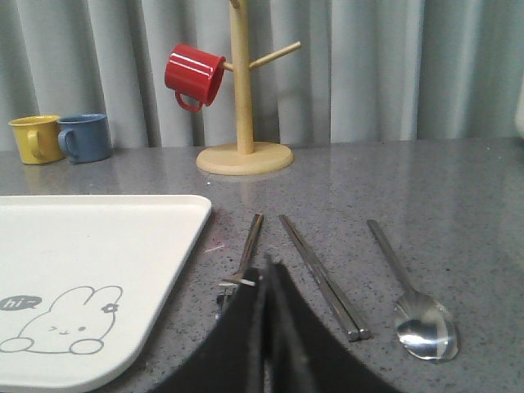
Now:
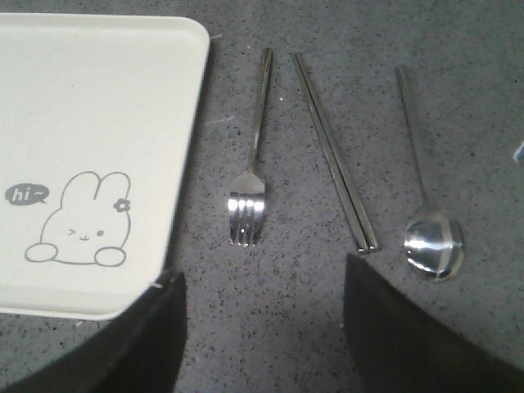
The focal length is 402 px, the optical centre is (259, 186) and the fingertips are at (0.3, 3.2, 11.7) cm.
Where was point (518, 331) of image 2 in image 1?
out of view
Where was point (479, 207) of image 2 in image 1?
[465, 304]
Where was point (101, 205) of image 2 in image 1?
[89, 309]
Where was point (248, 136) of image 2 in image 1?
[239, 262]
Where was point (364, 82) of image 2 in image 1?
[341, 230]
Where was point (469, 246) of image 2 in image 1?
[464, 333]
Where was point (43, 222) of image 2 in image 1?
[27, 322]
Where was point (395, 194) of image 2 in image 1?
[380, 296]
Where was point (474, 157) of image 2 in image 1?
[450, 271]
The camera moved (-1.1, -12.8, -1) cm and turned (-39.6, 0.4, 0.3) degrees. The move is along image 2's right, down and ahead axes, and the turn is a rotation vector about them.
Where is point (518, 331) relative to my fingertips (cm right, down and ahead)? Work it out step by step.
Same point in image 1: out of view, so can't triangulate
Depth by eye ≈ 23.2 cm
Right of the camera ≈ 14.8 cm
Down from the camera ≈ 8.2 cm
From the fingertips = (right, down, depth) - fingertips = (14.8, 8.2, 23.2) - (0.3, 3.2, 11.7) = (14.5, 5.0, 11.5) cm
Between the fingers? no
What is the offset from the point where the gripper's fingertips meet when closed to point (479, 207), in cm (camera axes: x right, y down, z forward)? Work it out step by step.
Same point in image 1: (465, 304)
Lens distortion: small
With the camera's turn undone = (465, 304) rotated by (39.6, -0.4, -0.3) degrees = (470, 12)
Shift in y = 12 - 207 = -195 px
Pixels from centre = 12 - 186 = -174 px
Depth = (focal length × move down - pixels from centre × move ahead) / shift = (402 × (-12.8) - (-174) × (-1)) / (-195) = (-5145.6 - 174) / (-195) = -5319.6 / (-195) = 27.3 cm
Right of the camera = (x - centre x) × depth / focal length = (479 - 259) × 27.3 / 402 = 14.9 cm
Down from the camera = (y - centre y) × depth / focal length = (207 - 186) × 27.3 / 402 = 1.4 cm
From the fingertips = (right, down, depth) - fingertips = (14.9, 1.4, 27.3) - (0.3, 3.2, 11.7) = (14.6, -1.8, 15.6) cm
Between the fingers? no
